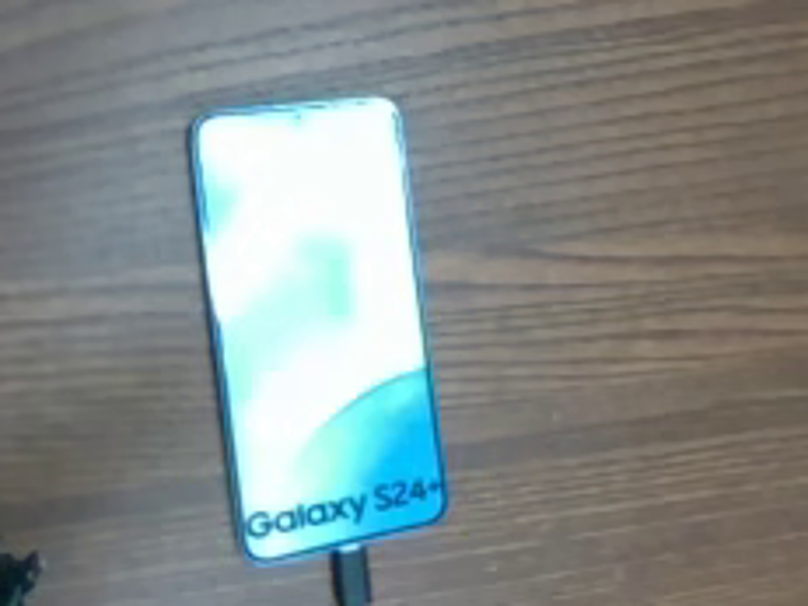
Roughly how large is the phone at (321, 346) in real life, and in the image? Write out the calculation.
True span ≈ 15.6 cm
Endpoints: (291, 106), (346, 540)
Span in pixels = √((346 - 291)² + (540 - 106)²) = 437 px
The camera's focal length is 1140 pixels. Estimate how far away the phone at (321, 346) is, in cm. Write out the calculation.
Distance from the camera = focal length × true span / span in pixels = 1140 × 15.6 / 437 = 40.7 cm
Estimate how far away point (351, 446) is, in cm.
40.7
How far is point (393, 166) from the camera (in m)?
0.42
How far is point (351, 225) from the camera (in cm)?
41.4
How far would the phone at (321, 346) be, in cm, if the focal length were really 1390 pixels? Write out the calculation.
Distance from the camera = focal length × true span / span in pixels = 1390 × 15.6 / 437 = 49.6 cm
